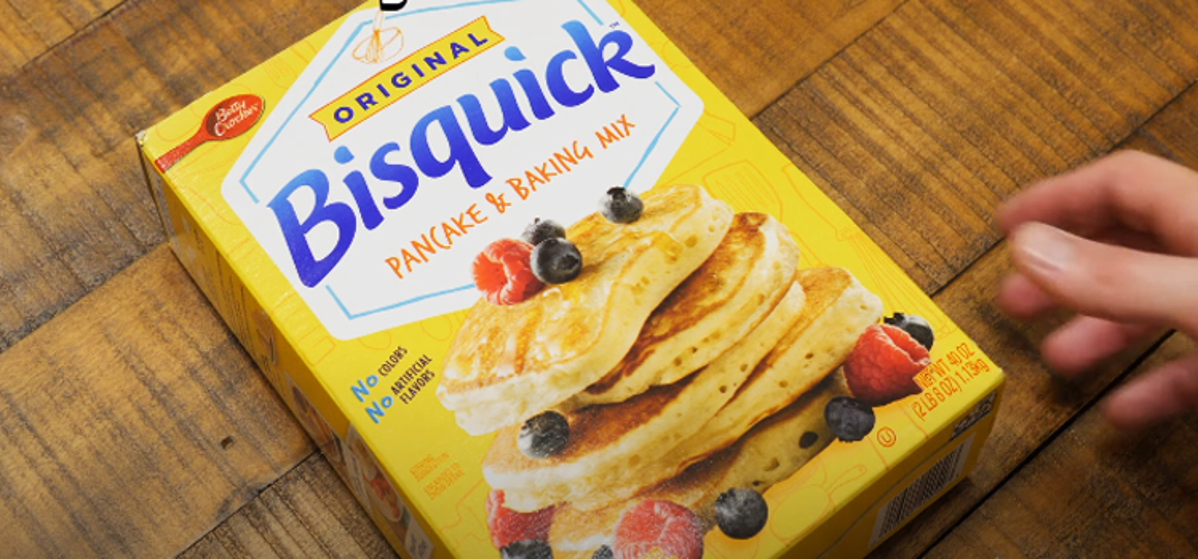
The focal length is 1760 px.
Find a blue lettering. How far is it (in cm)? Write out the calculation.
Location: (441, 146)
Edges: (291, 251), (623, 31)
Apparent size = sqrt((623 - 291)^2 + (251 - 31)^2) = 398 px
Actual size: about 13.3 cm
Distance = focal length * actual size / apparent size = 1760 * 13.3 / 398 = 58.8 cm
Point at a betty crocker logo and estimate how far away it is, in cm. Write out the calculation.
Location: (218, 126)
Edges: (155, 165), (261, 99)
Apparent size = sqrt((261 - 155)^2 + (165 - 99)^2) = 125 px
Actual size: about 4.2 cm
Distance = focal length * actual size / apparent size = 1760 * 4.2 / 125 = 59.1 cm
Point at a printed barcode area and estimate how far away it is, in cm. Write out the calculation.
Location: (920, 492)
Edges: (869, 539), (971, 444)
Apparent size = sqrt((971 - 869)^2 + (539 - 444)^2) = 139 px
Actual size: about 4.6 cm
Distance = focal length * actual size / apparent size = 1760 * 4.6 / 139 = 58.2 cm
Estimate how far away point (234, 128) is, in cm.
58.7
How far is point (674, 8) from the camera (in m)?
0.682
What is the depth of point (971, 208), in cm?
64.3
